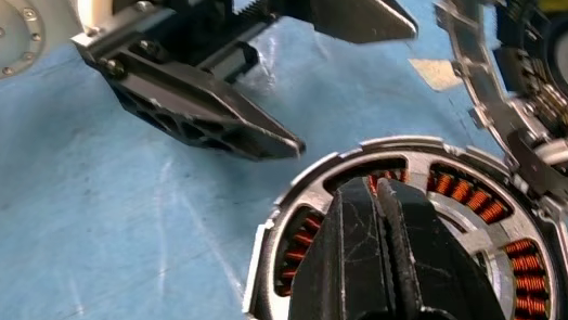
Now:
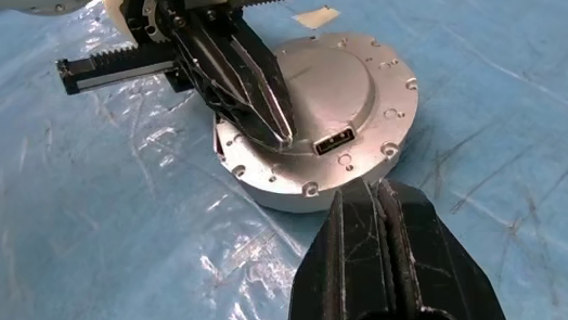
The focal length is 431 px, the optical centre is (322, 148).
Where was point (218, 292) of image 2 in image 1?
out of view
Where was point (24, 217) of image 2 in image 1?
[4, 260]
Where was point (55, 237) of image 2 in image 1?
[27, 311]
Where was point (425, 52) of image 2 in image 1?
out of view
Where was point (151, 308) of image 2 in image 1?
out of view
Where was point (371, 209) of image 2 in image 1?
on the gripper
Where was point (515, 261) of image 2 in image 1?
out of view
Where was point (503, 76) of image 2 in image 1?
out of view
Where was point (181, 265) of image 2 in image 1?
out of view
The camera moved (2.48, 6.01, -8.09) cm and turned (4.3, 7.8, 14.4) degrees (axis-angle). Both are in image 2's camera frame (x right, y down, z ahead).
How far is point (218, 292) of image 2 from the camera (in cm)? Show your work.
Match in image 1: out of view, so can't triangulate
Depth by eye ≈ 18.7 cm
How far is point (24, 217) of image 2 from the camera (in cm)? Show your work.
Match in image 1: (4, 260)
Lens distortion: small
Without the rotation = (4, 260) rotated by (-4.3, -7.8, -14.4) degrees = (-59, 407)
Parallax in y = 407 - 217 = 190 px
Pixels from centre = 407 - 148 = 259 px
Depth = (focal length · move down - pixels from centre · move ahead) / parallax = (431 · 6.01 - 259 · (-8.09)) / 190 = (2590.31 - (-2095.31)) / 190 = 4685.62 / 190 = 24.7 cm
